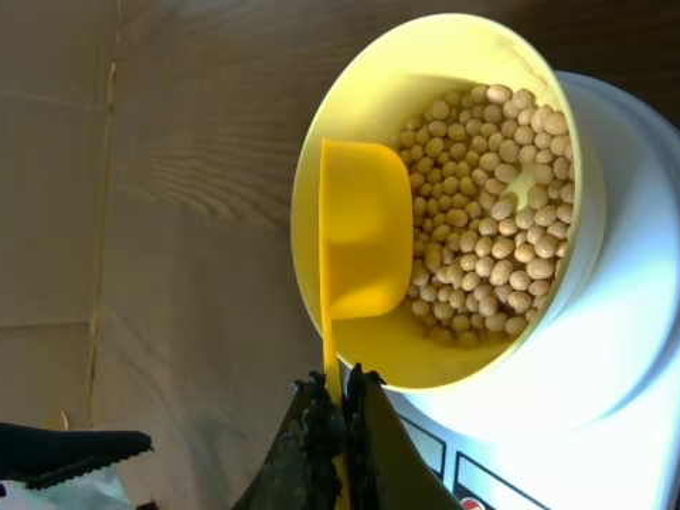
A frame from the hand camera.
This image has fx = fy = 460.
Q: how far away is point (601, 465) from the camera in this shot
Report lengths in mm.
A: The camera sees point (601, 465) at a depth of 158 mm.
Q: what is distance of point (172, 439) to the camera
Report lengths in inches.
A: In camera coordinates, point (172, 439) has a depth of 20.8 in.
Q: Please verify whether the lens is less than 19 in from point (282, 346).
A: yes
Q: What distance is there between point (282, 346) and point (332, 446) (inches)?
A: Measured point to point, point (282, 346) and point (332, 446) are 11.1 in apart.
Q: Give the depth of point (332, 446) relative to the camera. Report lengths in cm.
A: The distance between the lens and point (332, 446) is 7.6 cm.
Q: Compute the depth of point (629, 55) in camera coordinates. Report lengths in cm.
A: The depth of point (629, 55) is 17.3 cm.
